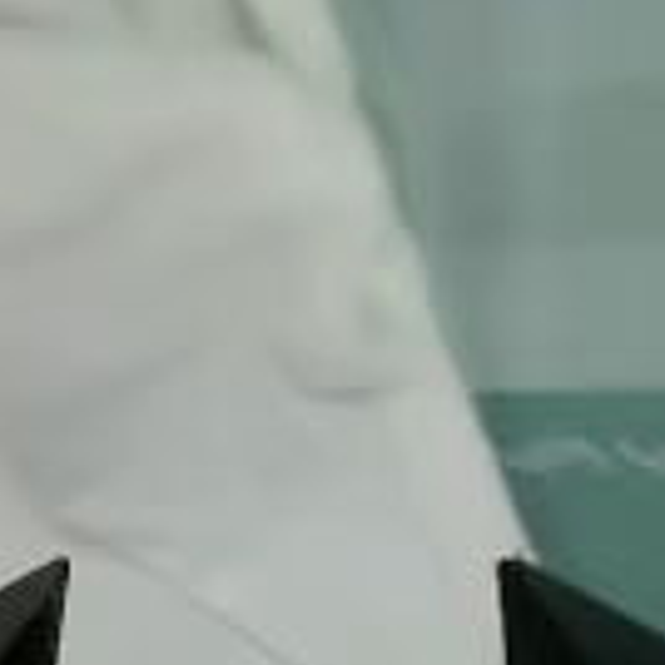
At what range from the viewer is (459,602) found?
0.341m

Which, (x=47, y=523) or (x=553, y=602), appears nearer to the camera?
(x=553, y=602)

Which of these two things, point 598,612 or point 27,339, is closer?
point 598,612

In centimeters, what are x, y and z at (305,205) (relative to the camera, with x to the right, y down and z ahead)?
(-0.8, -3.6, 32.4)

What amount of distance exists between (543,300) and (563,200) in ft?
0.090

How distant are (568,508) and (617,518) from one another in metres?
0.014

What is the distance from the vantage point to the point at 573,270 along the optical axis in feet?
1.003

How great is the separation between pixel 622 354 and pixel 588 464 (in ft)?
0.110

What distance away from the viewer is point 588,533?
32.5 centimetres

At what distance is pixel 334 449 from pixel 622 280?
9.8 centimetres

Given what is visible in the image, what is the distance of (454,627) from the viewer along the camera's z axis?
0.344 m

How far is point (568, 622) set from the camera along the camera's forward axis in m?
0.165

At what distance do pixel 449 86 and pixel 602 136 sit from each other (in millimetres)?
42

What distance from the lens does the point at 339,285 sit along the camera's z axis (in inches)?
12.94

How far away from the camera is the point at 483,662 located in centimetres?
34.3

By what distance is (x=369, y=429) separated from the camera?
1.105 ft

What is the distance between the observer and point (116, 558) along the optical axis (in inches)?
14.89

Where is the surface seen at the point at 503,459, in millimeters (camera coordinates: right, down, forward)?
(49, 36, 326)

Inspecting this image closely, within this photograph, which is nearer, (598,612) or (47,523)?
(598,612)

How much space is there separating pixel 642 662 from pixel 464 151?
0.594 ft

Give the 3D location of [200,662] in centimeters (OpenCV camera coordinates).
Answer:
(-4.4, 11.2, 37.9)
